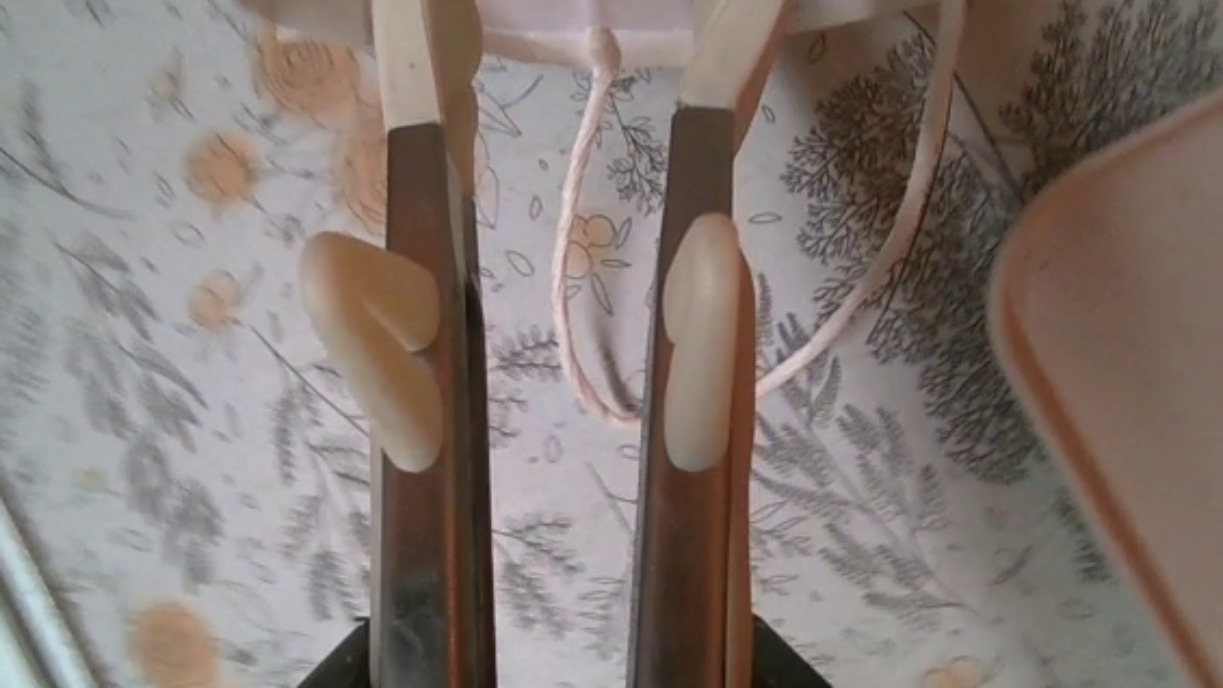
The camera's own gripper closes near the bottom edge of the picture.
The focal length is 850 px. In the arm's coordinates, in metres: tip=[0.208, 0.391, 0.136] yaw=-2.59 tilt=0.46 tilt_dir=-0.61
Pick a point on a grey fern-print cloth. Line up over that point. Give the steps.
Grey fern-print cloth: at (98, 163)
Going straight down, the gripper lands at: (555, 657)
Gap right in the image ~ -0.157 m
Gap up in the image ~ 0.088 m
Image right, in the arm's axes = (cos(yaw), sin(yaw)) = (cos(-2.59), sin(-2.59)) = (-0.852, -0.524)
Image up, in the arm's axes = (-sin(yaw), cos(yaw)) = (0.524, -0.852)
Move = gap right * image right + gap up * image up = -0.157 * (-0.852, -0.524) + 0.088 * (0.524, -0.852) = (0.180, 0.007) m
Goal = tip + move = (0.208, 0.391) + (0.180, 0.007) = (0.388, 0.398) m
Distance to move = sqrt(0.180**2 + 0.007**2) = 0.180 m
Lined up before the move (within 0.02 m)? 0.180 >= 0.02, so no
